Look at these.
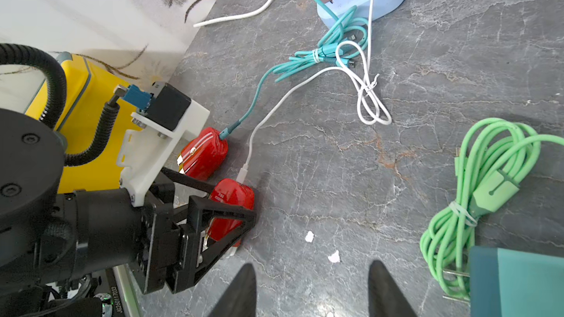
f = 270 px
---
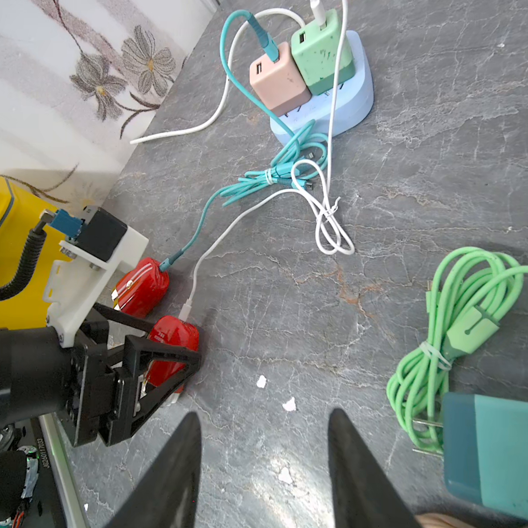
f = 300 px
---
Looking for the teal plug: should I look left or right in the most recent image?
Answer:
Right
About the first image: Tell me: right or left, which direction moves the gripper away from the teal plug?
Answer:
Left
